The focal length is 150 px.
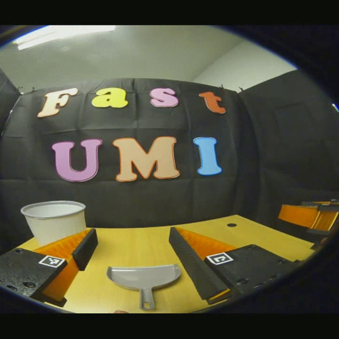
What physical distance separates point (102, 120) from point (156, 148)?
1.012 ft

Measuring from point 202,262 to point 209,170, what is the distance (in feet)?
2.240

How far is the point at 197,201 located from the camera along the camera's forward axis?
69.3 centimetres

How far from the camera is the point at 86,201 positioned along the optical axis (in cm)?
55.9

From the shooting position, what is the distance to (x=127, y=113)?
679 mm

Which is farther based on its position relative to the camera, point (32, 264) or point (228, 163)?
point (228, 163)

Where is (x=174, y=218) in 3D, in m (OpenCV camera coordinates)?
(0.029, 0.248, 0.652)

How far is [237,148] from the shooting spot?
2.560ft

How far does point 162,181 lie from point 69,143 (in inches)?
19.07

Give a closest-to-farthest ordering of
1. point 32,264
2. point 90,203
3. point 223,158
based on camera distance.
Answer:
1. point 32,264
2. point 90,203
3. point 223,158

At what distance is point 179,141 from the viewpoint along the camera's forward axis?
28.53 inches

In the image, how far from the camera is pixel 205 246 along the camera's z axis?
4.06 inches

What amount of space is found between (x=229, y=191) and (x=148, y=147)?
1.608 ft

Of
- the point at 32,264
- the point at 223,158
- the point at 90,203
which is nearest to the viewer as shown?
the point at 32,264

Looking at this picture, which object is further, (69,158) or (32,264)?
(69,158)

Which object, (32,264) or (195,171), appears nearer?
(32,264)

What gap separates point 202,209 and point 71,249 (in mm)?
676

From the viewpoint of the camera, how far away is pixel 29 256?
4.6 centimetres

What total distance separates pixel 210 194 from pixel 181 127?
402 mm

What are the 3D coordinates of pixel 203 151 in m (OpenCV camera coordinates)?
(0.178, -0.099, 0.746)

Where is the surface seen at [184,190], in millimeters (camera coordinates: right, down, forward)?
(75, 106, 689)

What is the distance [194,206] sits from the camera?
2.255 feet

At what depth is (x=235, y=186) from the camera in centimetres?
76.0
